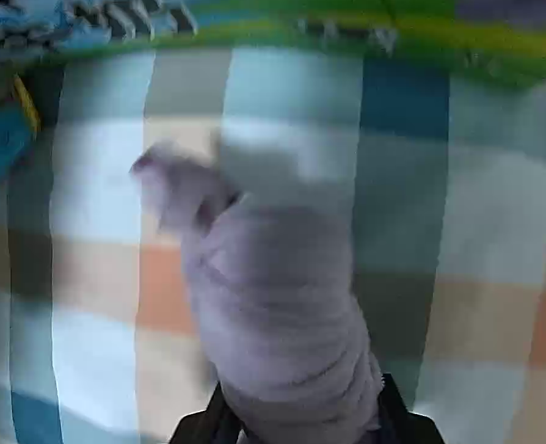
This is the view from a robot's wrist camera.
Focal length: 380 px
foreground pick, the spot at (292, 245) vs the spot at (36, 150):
the spot at (292, 245)
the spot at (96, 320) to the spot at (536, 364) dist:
0.158 metres
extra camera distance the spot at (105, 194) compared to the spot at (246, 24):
0.023 metres
